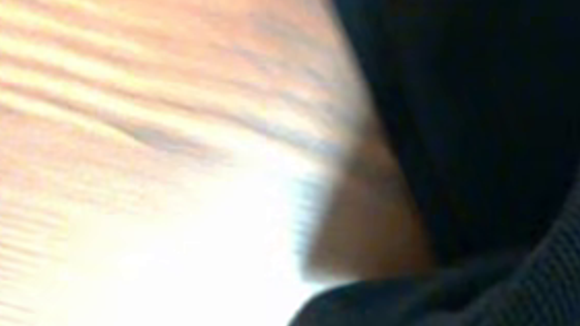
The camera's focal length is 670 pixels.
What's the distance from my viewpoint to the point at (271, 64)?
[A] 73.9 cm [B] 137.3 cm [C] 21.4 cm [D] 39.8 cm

C

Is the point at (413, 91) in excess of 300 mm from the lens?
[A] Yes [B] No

B

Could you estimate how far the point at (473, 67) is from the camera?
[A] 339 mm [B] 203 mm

B

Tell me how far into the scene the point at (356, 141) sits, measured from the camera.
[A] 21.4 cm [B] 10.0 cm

A

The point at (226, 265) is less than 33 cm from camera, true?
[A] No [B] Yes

B

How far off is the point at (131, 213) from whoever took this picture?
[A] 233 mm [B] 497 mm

A

